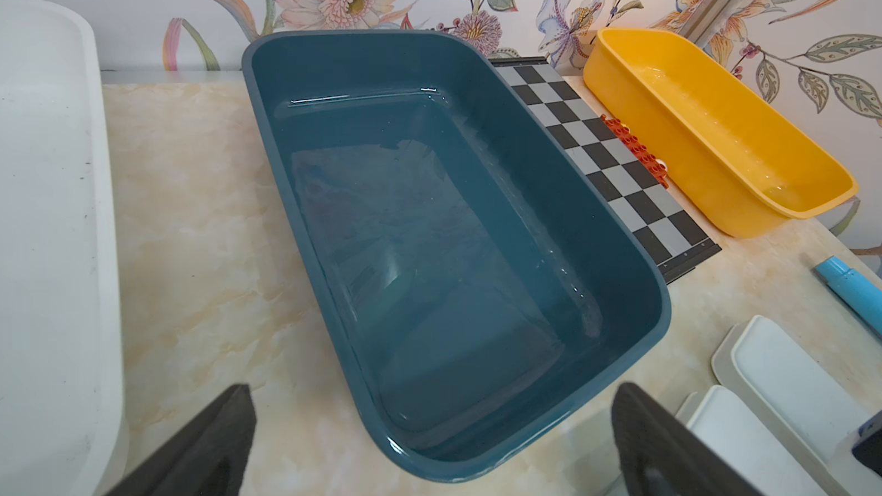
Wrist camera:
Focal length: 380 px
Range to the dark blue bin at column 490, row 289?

31.7 cm

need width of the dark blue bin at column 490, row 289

35.0 cm

